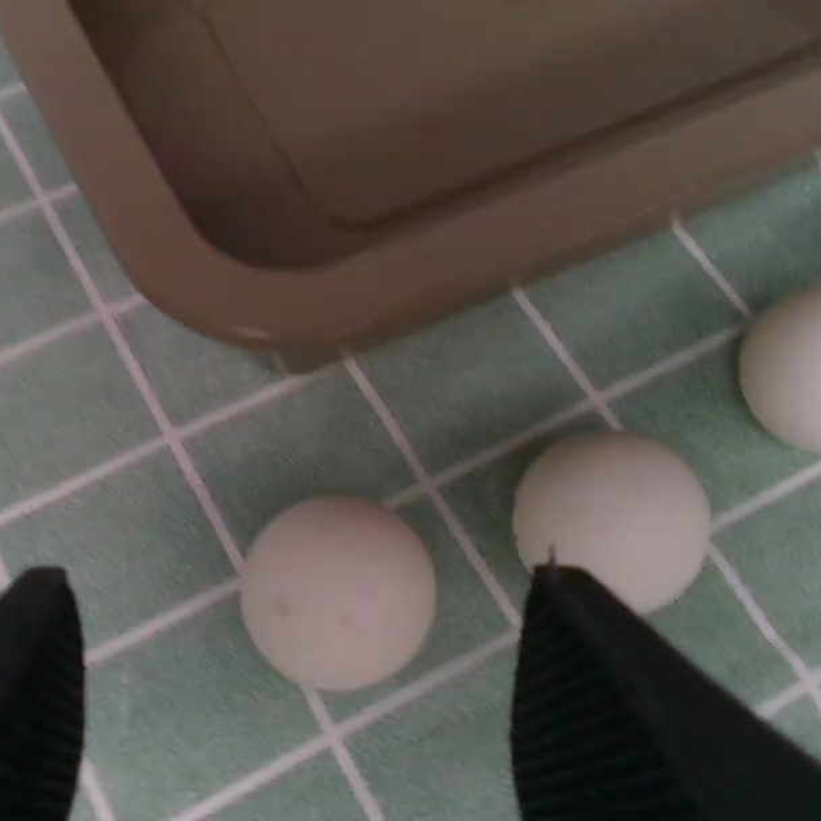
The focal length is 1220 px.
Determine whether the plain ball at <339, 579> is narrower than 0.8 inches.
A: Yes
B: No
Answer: B
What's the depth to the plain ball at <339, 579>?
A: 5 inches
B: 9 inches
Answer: B
